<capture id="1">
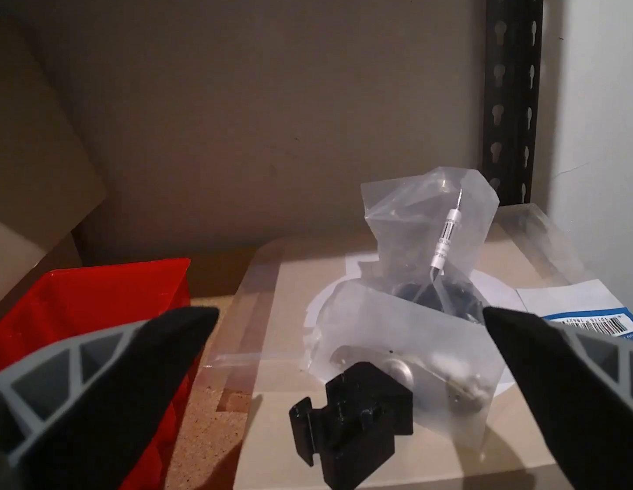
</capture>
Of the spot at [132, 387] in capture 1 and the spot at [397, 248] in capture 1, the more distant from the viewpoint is the spot at [397, 248] in capture 1.
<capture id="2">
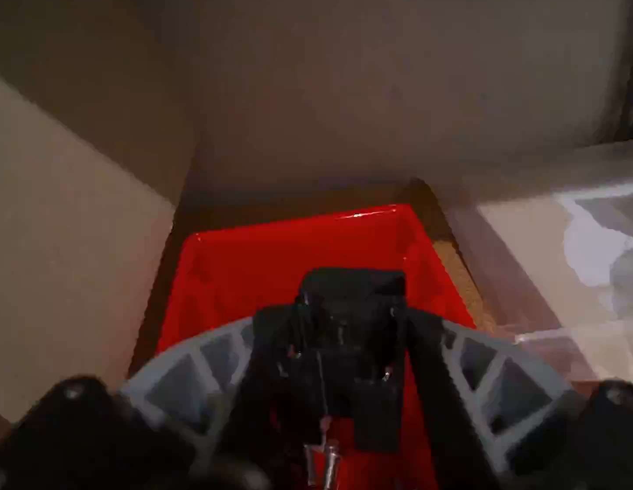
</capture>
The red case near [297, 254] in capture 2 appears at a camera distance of 197 millimetres.
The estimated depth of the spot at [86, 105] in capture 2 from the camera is 157 millimetres.
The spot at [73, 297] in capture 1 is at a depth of 286 millimetres.
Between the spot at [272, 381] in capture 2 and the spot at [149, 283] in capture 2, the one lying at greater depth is the spot at [149, 283] in capture 2.
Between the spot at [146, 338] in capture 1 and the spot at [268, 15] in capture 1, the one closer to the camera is the spot at [146, 338] in capture 1.
